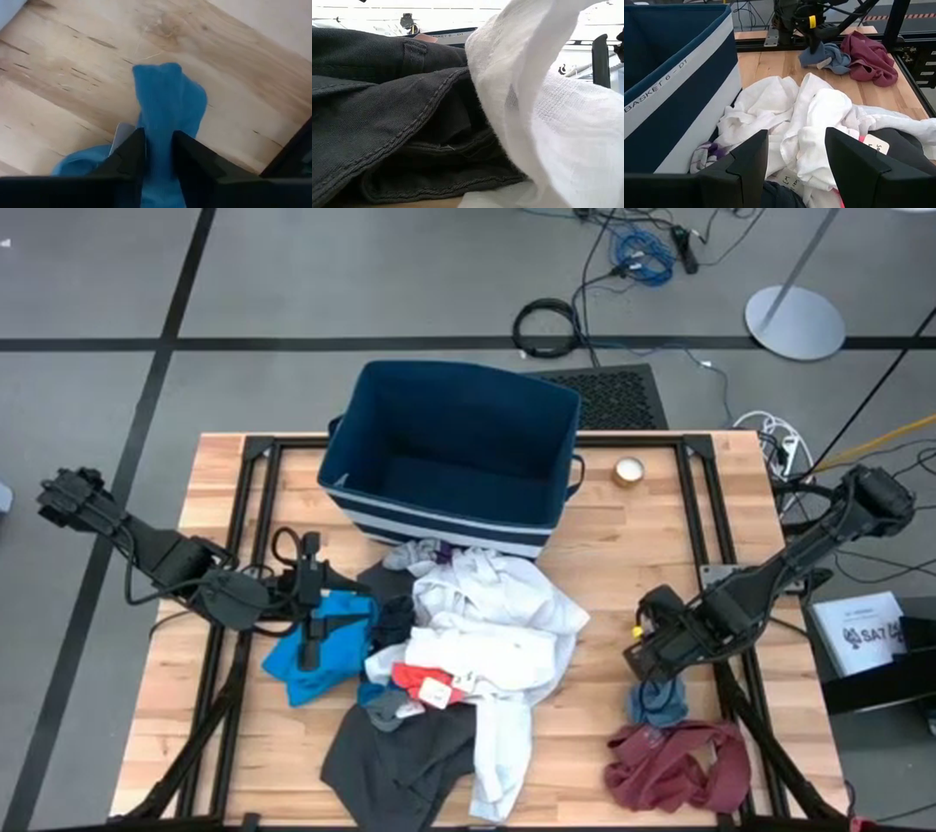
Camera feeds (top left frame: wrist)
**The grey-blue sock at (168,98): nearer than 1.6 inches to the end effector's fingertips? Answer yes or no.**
Yes.

